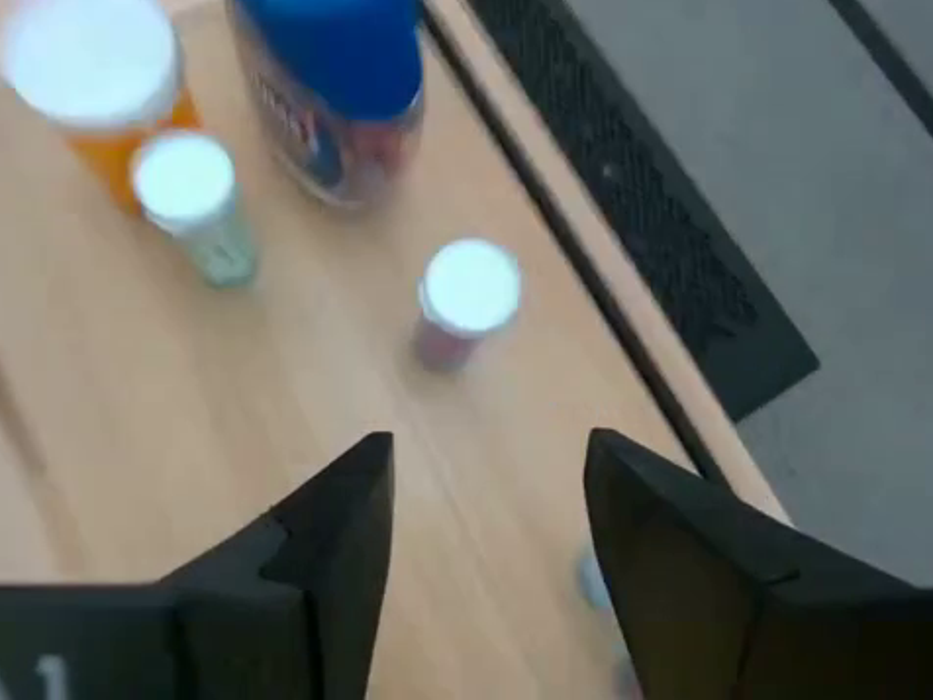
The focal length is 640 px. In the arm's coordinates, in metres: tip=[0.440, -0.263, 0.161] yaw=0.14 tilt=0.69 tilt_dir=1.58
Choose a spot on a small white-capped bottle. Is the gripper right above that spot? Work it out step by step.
Small white-capped bottle: pixel (469, 299)
Going straight down, the gripper lands at: (427, 512)
Gap right in the picture ≈ 0.004 m
Gap up in the picture ≈ 0.051 m
Picture right, in the arm's axes = (cos(yaw), sin(yaw)) = (cos(0.14), sin(0.14)) = (0.990, 0.140)
Picture up, in the arm's axes = (-sin(yaw), cos(yaw)) = (-0.140, 0.990)
Move = gap right × picture right + gap up × picture up = 0.004 × (0.990, 0.140) + 0.051 × (-0.140, 0.990) = (-0.003, 0.051) m
Target = tip + move = (0.440, -0.263) + (-0.003, 0.051) = (0.437, -0.212) m
Length of the move = √((-0.003)² + 0.051²) = 0.051 m
Lined up (within 0.02 m)? 0.051 ≥ 0.02, so no
